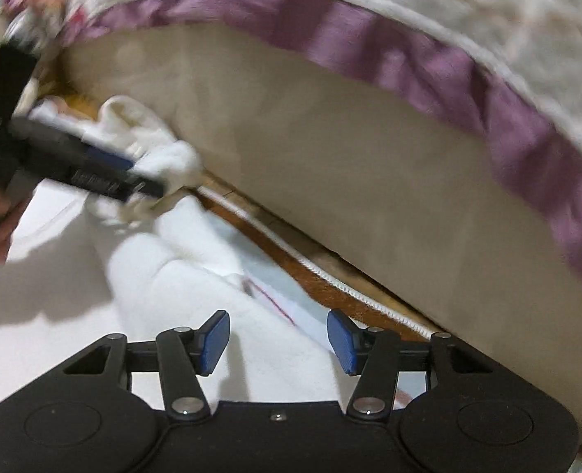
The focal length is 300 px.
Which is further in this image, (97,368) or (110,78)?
(110,78)

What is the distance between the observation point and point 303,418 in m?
0.054

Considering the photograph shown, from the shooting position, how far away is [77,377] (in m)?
0.056

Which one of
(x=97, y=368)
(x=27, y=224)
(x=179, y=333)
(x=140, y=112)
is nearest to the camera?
(x=97, y=368)

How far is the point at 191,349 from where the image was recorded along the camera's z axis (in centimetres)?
9.2

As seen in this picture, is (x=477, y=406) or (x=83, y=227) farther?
(x=83, y=227)

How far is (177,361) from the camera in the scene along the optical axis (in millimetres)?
74

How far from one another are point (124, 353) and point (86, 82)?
2.537ft

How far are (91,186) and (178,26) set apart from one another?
0.239m

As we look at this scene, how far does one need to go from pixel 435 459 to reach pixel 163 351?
0.075 m

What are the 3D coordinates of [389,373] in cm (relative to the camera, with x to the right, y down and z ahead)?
(2.6, 3.4, 7.0)

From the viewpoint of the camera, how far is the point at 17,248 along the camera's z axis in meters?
0.221

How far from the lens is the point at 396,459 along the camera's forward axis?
0.042 m

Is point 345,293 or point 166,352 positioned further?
point 345,293

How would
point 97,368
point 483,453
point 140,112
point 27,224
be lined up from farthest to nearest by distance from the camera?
point 140,112
point 27,224
point 97,368
point 483,453

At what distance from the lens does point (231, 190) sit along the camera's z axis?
1.147 feet

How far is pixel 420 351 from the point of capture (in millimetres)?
86

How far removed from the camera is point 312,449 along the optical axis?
4.5 centimetres

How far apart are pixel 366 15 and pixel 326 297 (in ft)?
0.741

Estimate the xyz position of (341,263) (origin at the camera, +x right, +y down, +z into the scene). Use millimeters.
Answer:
(48, 25, 290)

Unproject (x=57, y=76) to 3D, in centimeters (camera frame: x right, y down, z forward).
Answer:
(-76.7, -55.1, 70.2)

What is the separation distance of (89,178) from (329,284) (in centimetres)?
21.9

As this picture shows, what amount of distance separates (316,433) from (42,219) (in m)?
0.346
